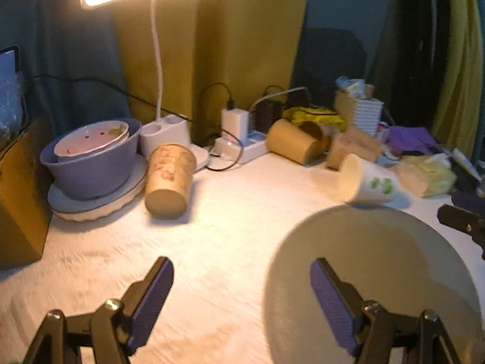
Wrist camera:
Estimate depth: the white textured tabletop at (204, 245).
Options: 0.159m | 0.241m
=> 0.241m
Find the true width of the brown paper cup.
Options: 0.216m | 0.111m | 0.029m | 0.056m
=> 0.056m
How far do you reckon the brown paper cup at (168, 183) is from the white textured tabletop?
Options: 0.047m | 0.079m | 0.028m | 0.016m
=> 0.079m
